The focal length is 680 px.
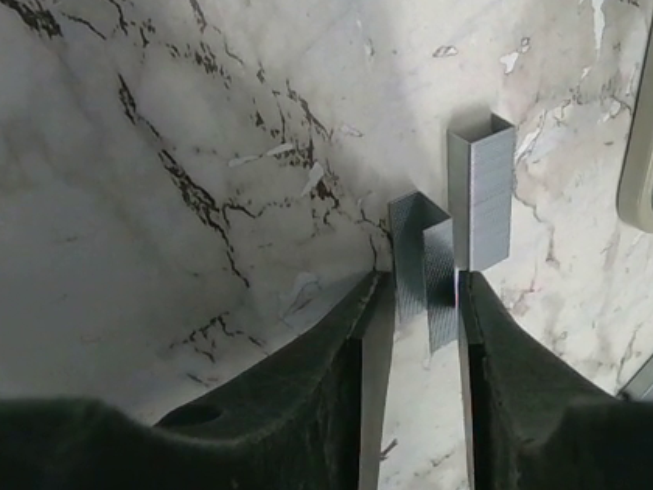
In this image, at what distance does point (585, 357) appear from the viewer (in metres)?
0.225

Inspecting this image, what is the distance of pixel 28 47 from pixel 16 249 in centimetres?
3.1

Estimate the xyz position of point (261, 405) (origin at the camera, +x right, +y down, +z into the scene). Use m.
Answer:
(-0.007, 0.018, 0.080)

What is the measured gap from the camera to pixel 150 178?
114 mm

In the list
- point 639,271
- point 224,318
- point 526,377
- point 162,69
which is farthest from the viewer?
point 639,271

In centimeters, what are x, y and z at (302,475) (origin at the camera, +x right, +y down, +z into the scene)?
(-0.2, 2.3, 7.1)

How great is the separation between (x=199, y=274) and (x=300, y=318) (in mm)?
27

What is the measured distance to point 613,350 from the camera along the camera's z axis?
23.4 centimetres

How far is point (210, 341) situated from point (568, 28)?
10.0cm

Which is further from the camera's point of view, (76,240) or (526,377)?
(76,240)

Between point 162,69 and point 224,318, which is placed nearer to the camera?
point 162,69

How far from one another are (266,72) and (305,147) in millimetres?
17

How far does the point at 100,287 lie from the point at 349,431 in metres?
0.049

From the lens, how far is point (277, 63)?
0.372ft

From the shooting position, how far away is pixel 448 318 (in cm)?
16.9

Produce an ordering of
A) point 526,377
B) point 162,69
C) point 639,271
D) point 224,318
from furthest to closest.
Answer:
1. point 639,271
2. point 224,318
3. point 162,69
4. point 526,377

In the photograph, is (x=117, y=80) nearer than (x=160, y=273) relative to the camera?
Yes

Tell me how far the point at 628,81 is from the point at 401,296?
8.0 cm

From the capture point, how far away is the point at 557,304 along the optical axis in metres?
0.198

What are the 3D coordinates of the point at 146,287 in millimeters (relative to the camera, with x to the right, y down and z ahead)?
(-30, 7, 125)

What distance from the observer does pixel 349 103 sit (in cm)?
12.4

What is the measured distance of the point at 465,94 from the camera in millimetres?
136

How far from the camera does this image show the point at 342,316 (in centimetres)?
11.5
